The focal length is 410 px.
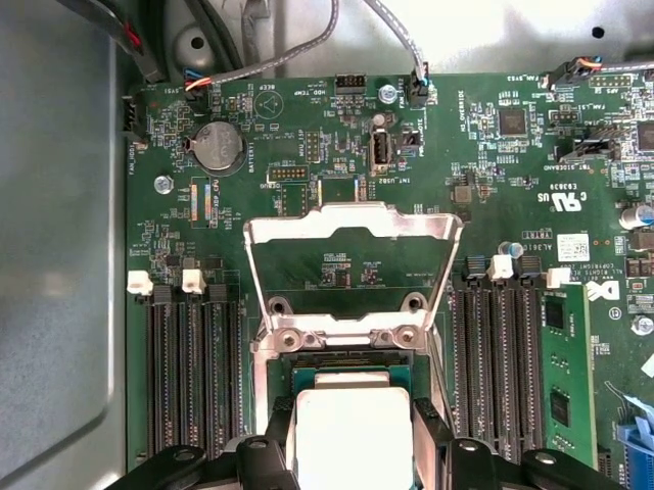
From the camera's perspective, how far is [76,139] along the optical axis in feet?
0.466

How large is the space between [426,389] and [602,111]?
0.453 feet

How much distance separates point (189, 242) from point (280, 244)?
3.8cm

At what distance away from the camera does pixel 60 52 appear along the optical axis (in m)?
0.135

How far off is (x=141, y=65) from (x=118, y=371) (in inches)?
4.85

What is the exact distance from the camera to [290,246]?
0.167 metres

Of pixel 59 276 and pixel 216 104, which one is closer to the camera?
pixel 59 276

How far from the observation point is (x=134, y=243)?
167 millimetres

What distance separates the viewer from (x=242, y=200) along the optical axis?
16.8 centimetres

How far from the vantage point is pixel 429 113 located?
0.170 m

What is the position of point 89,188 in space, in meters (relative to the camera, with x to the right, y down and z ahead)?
(-0.087, -0.023, 0.149)

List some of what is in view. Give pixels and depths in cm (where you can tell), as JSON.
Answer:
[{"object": "memory stick", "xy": [560, 378], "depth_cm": 14.7}, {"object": "cpu cover", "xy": [354, 216]}]

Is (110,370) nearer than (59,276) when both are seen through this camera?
No

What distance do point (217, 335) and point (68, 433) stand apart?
57mm

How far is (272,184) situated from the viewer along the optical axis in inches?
6.63

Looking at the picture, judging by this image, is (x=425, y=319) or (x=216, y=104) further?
(x=216, y=104)

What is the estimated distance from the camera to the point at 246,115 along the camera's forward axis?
170mm

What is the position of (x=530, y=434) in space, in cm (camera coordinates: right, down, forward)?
(8.1, 7.3, 15.8)
